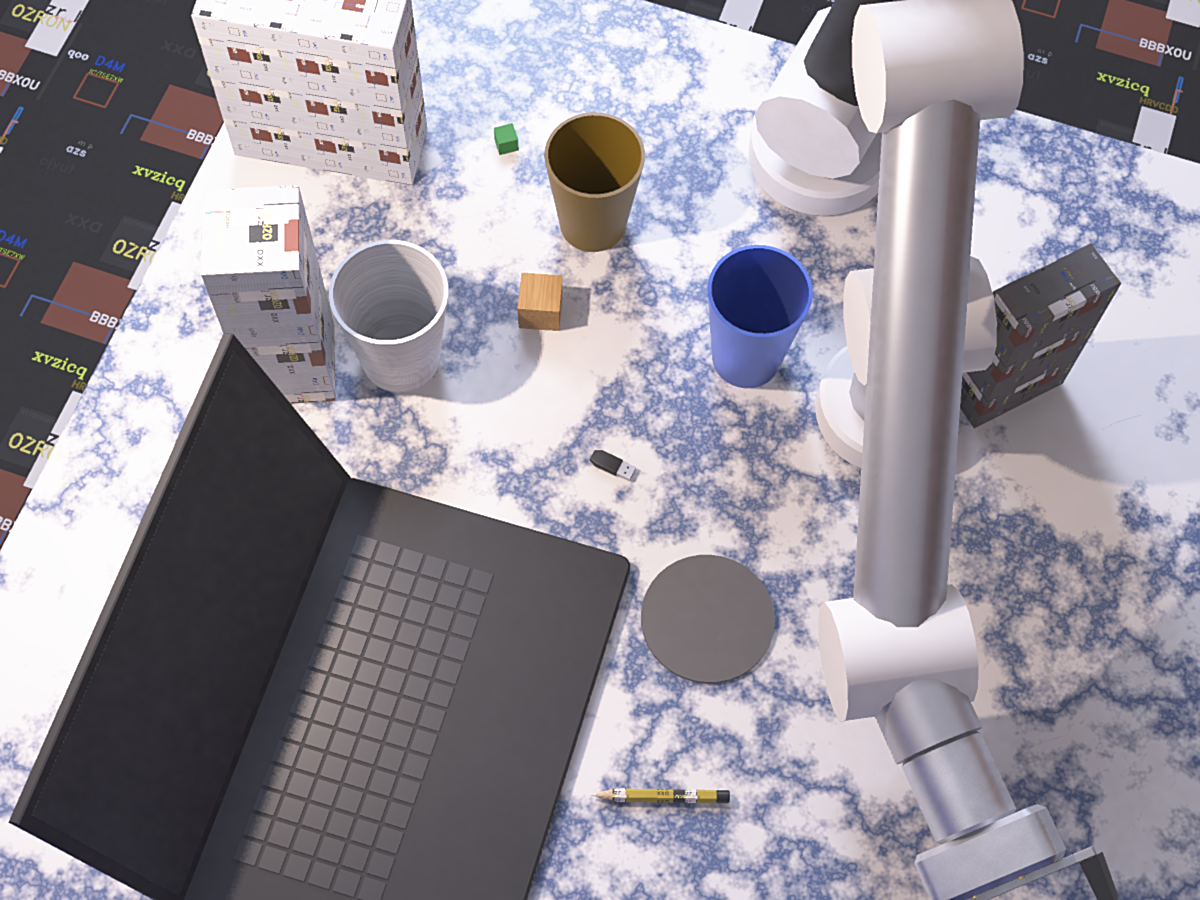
**Range to the box @ x=1039, y=332? Roughly is fine.**
1.3 meters.

**How far back from the lens is the block @ x=540, y=301? Roughly is fine.**
1.4 meters.

**Compute the norm of the vector from the laptop @ x=319, y=679 to the block @ x=540, y=301. Roughly is fine.**
0.4 meters.

**Guess how far the laptop @ x=319, y=679 is from the lens. Roughly is fine.**
1.3 meters.

**Based on this photo, what's the distance between the pencil @ x=665, y=795 and the box @ x=1039, y=332? Roughly is fine.**
0.4 meters.

**Is pixel x=448, y=570 at a shallower depth than pixel x=72, y=154?**
Yes.

**Which is farther out, pixel x=894, y=562 or pixel x=769, y=28?**
Pixel x=769, y=28.

